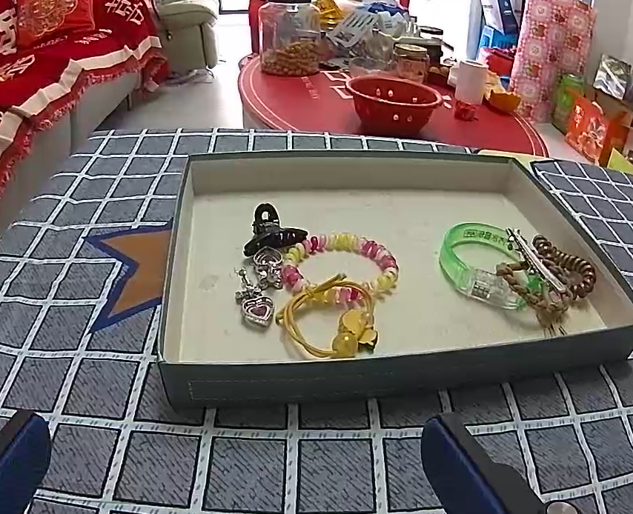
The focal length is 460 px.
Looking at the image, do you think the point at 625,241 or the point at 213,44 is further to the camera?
the point at 213,44

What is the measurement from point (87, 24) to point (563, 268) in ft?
6.726

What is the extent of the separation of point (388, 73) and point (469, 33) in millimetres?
2453

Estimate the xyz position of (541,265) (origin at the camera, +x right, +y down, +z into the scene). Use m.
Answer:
(0.147, 0.003, 0.273)

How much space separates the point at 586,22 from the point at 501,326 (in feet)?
8.504

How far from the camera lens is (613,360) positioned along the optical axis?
0.803ft

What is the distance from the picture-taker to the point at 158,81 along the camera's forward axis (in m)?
2.159

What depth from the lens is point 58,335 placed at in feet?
0.766

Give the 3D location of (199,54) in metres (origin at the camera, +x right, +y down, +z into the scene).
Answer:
(-0.601, -1.121, 2.275)

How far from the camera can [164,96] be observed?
2.246 meters

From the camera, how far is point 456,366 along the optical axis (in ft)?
0.692

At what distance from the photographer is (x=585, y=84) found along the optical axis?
6.930ft

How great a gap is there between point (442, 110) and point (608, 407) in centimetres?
84.9

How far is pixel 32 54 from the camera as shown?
1306 millimetres

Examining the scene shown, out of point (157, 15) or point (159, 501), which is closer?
point (159, 501)

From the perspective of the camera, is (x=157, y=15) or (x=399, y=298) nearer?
(x=399, y=298)

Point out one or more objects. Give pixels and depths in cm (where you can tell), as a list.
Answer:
- green bangle (471,257)
- brown coil tie (571,268)
- pink-yellow bead bracelet (349,257)
- shallow grey-green tray (379,375): 20.5 cm

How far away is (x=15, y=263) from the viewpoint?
278 mm
